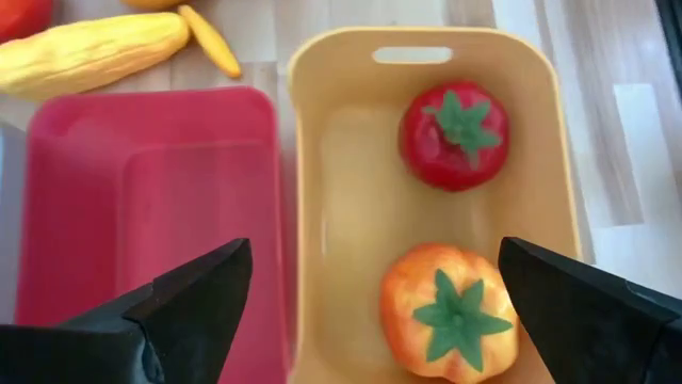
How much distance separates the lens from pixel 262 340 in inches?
8.71

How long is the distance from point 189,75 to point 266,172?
0.093 m

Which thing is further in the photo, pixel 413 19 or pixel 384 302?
pixel 413 19

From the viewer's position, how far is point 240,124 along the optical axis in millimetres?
218

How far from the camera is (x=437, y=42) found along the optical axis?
18.6cm

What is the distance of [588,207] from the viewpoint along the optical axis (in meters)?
0.249

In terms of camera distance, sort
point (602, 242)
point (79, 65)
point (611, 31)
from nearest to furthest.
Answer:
point (79, 65), point (602, 242), point (611, 31)

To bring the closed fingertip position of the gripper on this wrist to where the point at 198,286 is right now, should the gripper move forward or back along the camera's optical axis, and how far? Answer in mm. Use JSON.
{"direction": "back", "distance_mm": 34}

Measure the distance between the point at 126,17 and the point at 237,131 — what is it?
107 mm

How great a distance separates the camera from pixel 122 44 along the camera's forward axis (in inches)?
8.83

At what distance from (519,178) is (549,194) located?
2.6 cm

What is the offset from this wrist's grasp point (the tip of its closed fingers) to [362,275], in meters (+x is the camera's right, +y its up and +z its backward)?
(0.002, -0.034, -0.121)

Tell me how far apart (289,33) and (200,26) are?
63mm

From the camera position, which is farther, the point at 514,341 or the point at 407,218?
the point at 407,218

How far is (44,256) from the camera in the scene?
175mm

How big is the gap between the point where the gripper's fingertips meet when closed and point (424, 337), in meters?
0.086

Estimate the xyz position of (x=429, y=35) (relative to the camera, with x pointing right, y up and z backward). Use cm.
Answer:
(4.5, 8.5, -18.2)

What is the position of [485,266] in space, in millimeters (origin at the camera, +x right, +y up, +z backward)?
(76, -38, -185)

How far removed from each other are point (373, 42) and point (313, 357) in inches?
6.90

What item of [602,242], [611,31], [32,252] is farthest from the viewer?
[611,31]

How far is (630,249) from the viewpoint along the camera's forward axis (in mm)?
246

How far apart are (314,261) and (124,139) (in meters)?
0.147

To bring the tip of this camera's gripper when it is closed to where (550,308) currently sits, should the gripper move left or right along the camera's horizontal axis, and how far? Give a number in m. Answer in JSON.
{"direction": "right", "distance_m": 0.040}

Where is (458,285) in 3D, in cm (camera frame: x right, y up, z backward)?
(5.8, -4.6, -17.6)

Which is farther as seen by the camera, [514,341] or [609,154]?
[609,154]

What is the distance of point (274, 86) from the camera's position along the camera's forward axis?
0.828 feet

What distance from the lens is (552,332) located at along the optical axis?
83 mm
